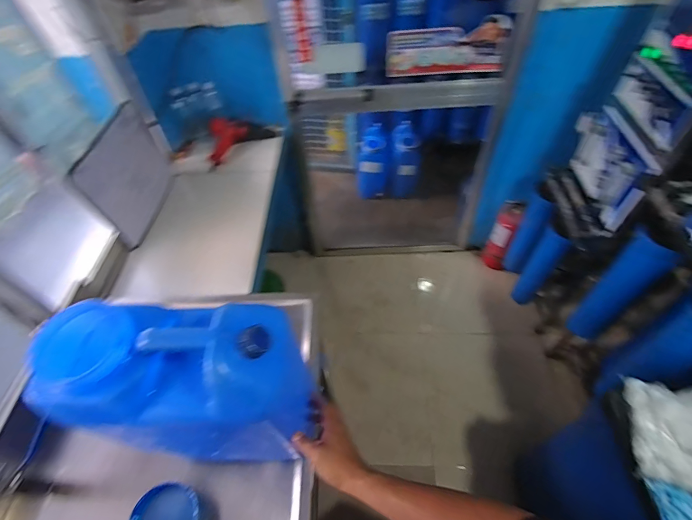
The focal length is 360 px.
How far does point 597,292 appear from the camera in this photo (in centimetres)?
113.0

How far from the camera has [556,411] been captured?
1.518m

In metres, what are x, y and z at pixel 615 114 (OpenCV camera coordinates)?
(0.885, -0.478, 1.177)

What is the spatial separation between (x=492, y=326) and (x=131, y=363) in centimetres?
175.8

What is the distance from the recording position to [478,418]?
1.542 metres

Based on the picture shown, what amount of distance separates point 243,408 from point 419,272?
5.442ft

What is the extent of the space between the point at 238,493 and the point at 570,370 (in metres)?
1.449

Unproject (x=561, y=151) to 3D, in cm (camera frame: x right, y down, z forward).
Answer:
(90.0, -45.3, 149.8)

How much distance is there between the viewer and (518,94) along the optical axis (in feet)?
4.472

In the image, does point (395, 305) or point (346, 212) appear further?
point (346, 212)

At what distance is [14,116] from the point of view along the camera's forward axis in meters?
0.761

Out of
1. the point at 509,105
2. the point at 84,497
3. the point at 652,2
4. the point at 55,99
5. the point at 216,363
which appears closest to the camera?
the point at 216,363

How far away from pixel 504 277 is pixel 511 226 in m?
0.305

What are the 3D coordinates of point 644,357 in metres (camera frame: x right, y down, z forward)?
(0.912, 0.297, 1.095)

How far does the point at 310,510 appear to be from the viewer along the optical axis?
2.230 ft

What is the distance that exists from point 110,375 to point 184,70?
1.153 m

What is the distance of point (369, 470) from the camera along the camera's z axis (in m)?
0.514

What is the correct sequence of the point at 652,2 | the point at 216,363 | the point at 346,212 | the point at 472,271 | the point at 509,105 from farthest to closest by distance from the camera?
1. the point at 346,212
2. the point at 472,271
3. the point at 509,105
4. the point at 652,2
5. the point at 216,363

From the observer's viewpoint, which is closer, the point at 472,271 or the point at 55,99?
the point at 55,99

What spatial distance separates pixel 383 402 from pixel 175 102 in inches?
57.77

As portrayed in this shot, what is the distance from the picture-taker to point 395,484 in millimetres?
489

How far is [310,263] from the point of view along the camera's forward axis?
2088mm

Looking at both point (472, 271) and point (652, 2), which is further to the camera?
point (472, 271)
